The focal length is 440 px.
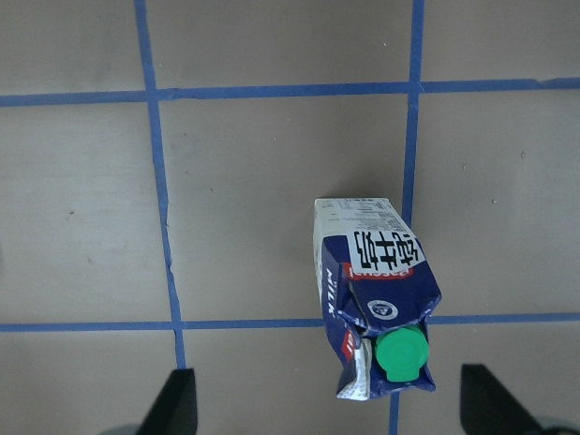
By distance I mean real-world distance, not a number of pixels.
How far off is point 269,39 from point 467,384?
29.0 centimetres

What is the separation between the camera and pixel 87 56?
35.4cm

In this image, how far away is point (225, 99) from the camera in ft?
1.184

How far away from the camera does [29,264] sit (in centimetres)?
42.7

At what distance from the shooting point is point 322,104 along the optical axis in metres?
0.358

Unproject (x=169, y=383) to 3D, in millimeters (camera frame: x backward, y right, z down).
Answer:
(-133, -37, 51)

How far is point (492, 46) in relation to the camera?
0.336 m

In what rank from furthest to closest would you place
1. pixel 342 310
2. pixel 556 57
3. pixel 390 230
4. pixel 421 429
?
pixel 421 429
pixel 556 57
pixel 390 230
pixel 342 310

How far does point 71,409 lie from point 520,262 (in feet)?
1.642

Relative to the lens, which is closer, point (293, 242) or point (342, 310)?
point (342, 310)

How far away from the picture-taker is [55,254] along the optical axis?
42.1cm

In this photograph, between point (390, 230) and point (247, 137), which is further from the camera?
point (247, 137)

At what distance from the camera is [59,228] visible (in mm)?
411

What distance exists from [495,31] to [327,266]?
0.745 ft

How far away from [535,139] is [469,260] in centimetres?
11.9

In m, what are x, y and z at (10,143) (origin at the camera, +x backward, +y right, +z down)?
(-0.383, -0.245, -0.065)

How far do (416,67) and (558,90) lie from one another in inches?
4.58

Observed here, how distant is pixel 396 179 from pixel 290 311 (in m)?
0.165

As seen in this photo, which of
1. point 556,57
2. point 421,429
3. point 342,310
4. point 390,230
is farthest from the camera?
point 421,429

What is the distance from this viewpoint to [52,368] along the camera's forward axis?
0.472 metres

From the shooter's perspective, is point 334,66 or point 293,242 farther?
point 293,242

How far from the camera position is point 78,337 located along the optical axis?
456 millimetres

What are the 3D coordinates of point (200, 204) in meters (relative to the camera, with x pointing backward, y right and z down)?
(-0.395, -0.081, -0.011)
